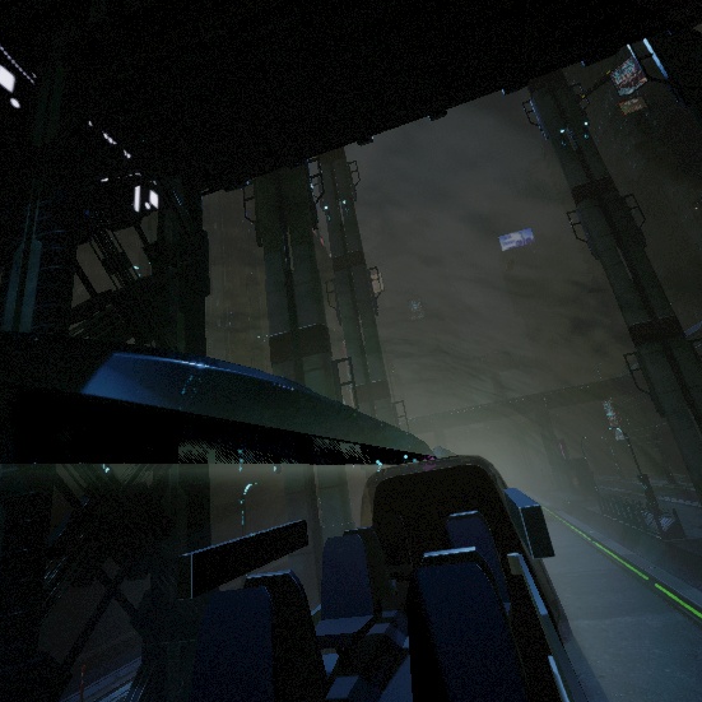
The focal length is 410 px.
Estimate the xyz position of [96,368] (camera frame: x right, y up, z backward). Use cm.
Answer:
(-47, -3, -76)

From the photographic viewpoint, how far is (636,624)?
45.9 feet

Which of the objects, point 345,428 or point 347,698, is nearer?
point 345,428

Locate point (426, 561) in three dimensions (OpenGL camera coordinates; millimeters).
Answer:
(453, -1260, -2511)

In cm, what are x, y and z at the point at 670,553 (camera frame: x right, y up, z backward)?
(1449, -914, -1872)

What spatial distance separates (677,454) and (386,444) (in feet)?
196

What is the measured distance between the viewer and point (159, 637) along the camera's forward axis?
19.5 feet

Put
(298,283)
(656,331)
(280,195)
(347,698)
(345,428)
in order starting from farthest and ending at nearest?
(656,331), (280,195), (298,283), (347,698), (345,428)

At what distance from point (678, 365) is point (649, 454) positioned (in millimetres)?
45214

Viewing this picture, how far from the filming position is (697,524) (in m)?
21.8

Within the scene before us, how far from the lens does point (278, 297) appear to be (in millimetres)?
15383

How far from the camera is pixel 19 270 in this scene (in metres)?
4.89

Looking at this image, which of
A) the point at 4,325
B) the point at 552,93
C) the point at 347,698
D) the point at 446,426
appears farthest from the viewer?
the point at 446,426

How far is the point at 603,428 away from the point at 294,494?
7666cm

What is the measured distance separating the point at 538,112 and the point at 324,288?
49.8 m

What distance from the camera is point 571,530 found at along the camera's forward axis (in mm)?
31328

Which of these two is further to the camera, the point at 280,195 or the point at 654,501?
the point at 654,501

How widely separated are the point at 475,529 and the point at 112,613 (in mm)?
22014

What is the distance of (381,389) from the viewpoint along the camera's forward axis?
79.1 feet

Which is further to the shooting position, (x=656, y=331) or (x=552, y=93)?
(x=552, y=93)

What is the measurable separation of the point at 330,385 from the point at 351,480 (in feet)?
148

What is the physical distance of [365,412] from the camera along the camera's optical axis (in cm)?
2411

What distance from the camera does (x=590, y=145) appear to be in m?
24.1
